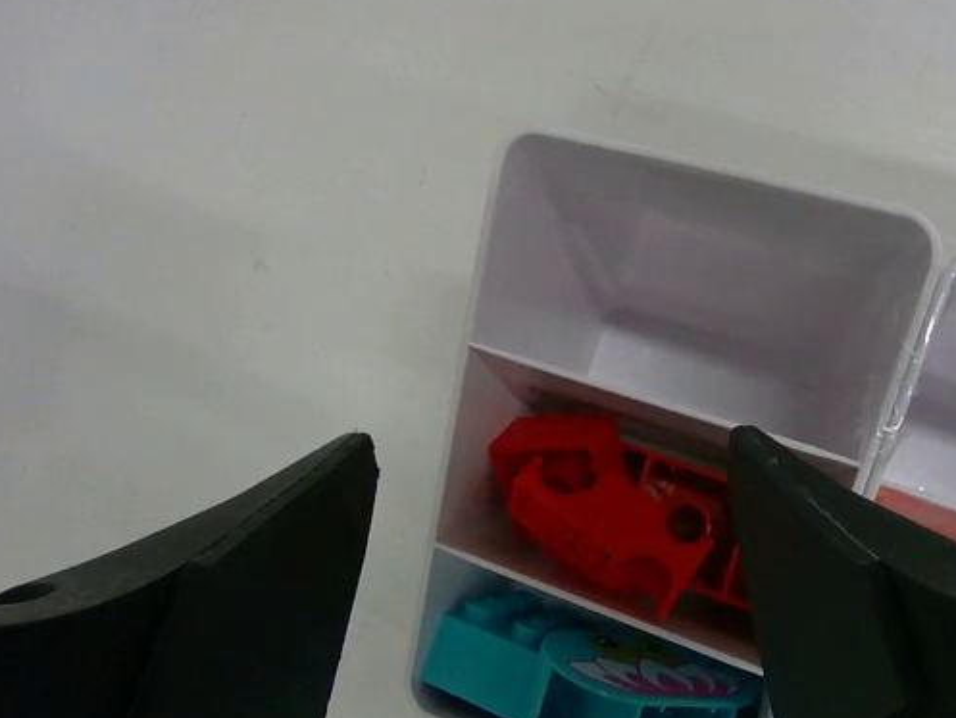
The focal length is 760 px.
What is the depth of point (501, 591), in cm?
23.2
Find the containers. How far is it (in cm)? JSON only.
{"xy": [712, 276], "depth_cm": 22.0}
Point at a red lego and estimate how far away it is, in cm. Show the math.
Pixel: (612, 501)
Opposite edges: (587, 585), (658, 451)
Apparent span = sqrt((658 - 587)^2 + (585 - 451)^2) = 152 px
Physical span: about 4.1 cm
Distance from the camera = focal length * physical span / apparent span = 760 * 4.1 / 152 = 20.5 cm
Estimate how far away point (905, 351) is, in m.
0.150
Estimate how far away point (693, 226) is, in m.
0.188
